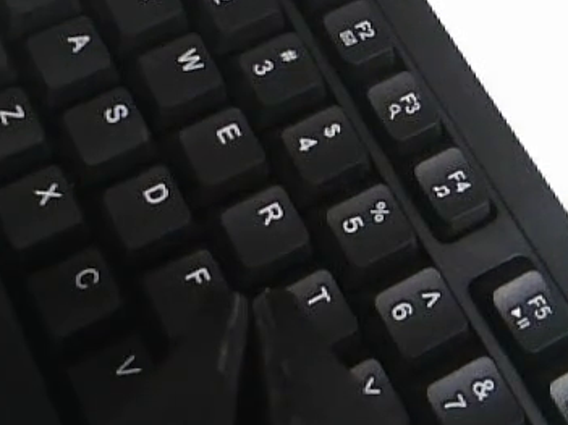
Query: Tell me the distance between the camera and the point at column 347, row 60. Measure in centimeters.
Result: 16.6 centimetres
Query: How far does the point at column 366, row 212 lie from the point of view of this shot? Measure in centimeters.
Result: 15.8 centimetres
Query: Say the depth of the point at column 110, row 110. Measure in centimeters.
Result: 15.9 centimetres
